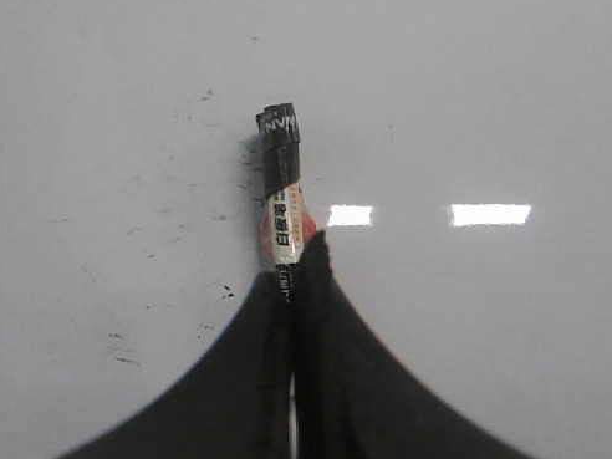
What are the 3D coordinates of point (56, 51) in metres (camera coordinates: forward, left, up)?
(0.332, 0.139, 0.099)

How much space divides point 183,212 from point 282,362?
0.241 metres

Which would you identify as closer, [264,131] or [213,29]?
[264,131]

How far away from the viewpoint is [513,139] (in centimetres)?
33.4

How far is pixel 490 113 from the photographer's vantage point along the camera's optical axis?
1.098 feet

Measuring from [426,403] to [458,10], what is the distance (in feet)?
1.001

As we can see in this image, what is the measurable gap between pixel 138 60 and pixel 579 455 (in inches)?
12.33

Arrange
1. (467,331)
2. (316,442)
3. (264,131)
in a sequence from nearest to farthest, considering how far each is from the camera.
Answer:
(316,442) → (264,131) → (467,331)

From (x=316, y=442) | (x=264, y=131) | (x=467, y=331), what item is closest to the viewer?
(x=316, y=442)

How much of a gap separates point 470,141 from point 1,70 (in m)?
0.262

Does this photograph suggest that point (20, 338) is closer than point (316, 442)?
No

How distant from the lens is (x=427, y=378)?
1.088 feet

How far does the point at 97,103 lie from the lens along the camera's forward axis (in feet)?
1.091

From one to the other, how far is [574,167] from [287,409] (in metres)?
0.293

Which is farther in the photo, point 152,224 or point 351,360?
point 152,224

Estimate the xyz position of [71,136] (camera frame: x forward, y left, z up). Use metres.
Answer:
(0.332, 0.129, 0.051)

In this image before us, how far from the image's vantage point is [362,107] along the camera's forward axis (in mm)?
335

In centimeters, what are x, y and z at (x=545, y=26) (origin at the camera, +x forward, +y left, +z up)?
(33.5, -13.3, 11.3)

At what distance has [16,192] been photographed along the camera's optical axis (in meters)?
0.332

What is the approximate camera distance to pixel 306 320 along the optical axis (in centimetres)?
10.4

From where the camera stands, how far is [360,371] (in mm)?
83

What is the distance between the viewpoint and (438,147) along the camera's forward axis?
0.335m

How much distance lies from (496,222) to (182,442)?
295 mm
